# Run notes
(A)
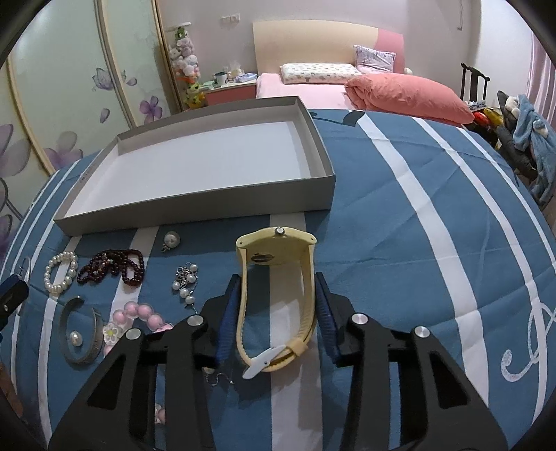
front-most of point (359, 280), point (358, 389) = Point (358, 389)
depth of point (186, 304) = 12.9 cm
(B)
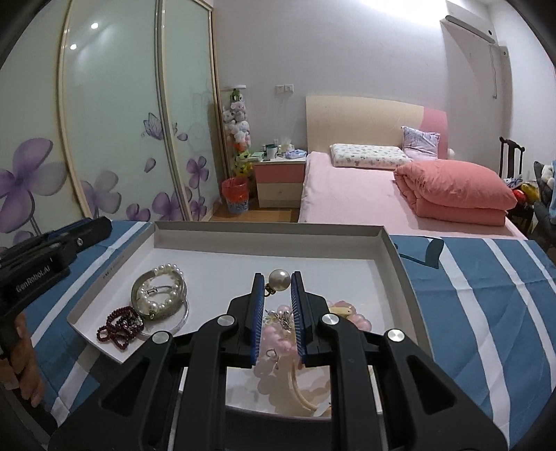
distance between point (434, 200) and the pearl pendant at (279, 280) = 100.2 cm
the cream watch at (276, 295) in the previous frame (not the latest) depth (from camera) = 13.1 cm
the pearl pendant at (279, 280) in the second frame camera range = 12.1 cm
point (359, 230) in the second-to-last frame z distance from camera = 15.7 cm
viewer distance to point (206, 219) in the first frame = 17.1 cm
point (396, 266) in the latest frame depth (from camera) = 19.3 cm
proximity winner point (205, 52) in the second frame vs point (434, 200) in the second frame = Point (434, 200) in the second frame
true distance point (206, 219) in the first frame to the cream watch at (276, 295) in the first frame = 8.6 cm
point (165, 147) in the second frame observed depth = 127.5 cm
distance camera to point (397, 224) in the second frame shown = 86.1 cm
